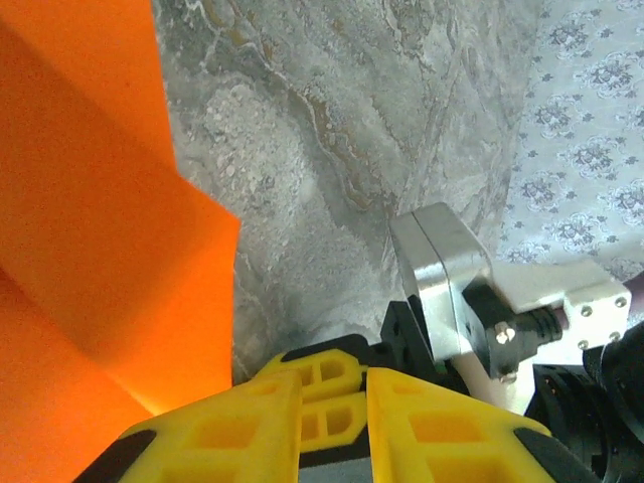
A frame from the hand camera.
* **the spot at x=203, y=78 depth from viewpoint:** 126 millimeters
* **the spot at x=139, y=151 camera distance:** 112 millimeters
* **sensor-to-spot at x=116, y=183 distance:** 108 millimeters
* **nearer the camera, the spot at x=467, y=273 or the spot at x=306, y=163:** the spot at x=467, y=273
